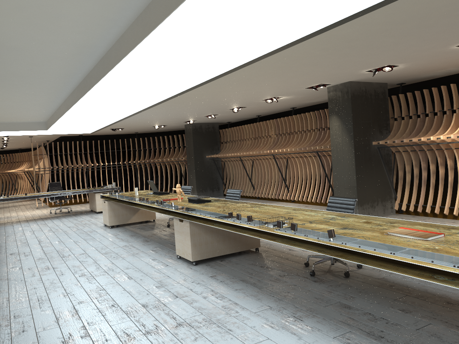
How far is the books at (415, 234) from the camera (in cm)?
303.9
